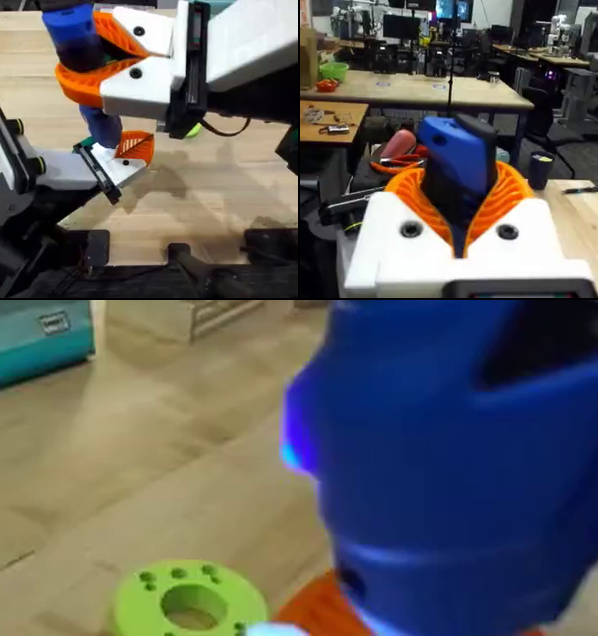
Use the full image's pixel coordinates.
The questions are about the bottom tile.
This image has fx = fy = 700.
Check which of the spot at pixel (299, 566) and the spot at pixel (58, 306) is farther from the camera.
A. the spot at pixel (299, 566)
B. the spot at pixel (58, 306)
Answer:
B.
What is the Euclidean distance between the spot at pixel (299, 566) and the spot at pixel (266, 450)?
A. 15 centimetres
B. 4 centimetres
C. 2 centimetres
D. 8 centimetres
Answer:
A.
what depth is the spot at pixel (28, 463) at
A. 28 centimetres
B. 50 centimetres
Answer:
B.
